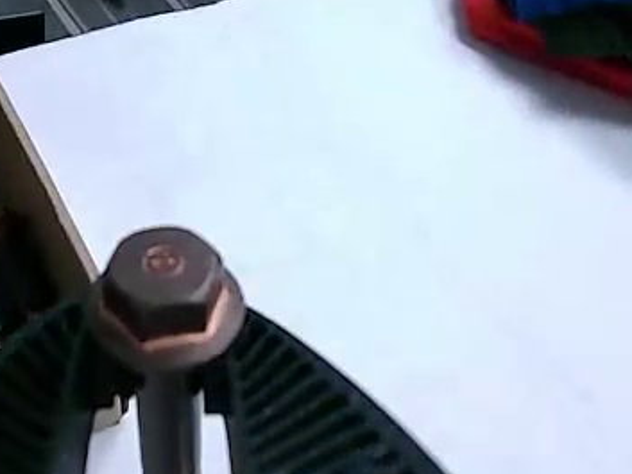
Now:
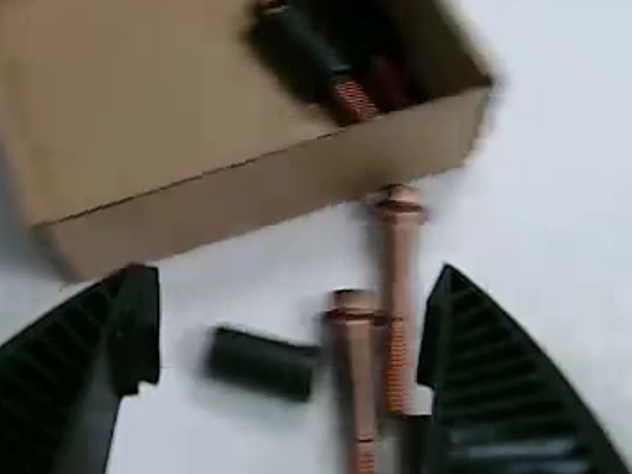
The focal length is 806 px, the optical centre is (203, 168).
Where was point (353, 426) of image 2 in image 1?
out of view
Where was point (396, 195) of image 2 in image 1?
hidden
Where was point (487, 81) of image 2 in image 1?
hidden
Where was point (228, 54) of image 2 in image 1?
out of view
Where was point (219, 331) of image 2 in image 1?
out of view
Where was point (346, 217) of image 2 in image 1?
out of view
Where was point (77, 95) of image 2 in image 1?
out of view
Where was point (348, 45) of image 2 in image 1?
[10, 305]
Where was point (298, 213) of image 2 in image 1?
out of view
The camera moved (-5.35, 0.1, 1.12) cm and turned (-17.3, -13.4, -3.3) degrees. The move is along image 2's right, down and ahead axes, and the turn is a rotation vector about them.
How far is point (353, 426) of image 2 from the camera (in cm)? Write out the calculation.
Match in image 1: out of view, so can't triangulate
Depth ≈ 24.2 cm
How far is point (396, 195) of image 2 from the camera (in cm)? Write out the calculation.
Match in image 1: hidden, so can't triangulate
Depth ≈ 26.6 cm
